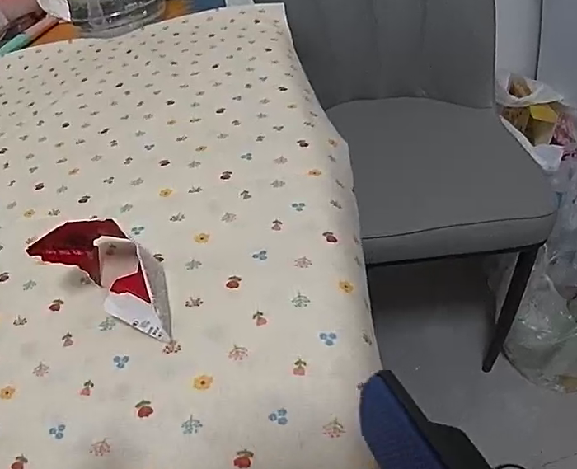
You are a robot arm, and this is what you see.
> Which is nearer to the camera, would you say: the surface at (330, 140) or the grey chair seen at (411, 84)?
The surface at (330, 140).
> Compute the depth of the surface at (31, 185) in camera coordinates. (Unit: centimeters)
Roughly 31.6 cm.
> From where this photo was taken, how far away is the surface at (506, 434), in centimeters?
Roughly 89.1 cm.
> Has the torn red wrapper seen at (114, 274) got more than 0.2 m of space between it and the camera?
Yes.
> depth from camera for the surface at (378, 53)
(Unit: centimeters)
Roughly 93.7 cm.
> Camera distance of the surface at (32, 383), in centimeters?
Roughly 19.6 cm.
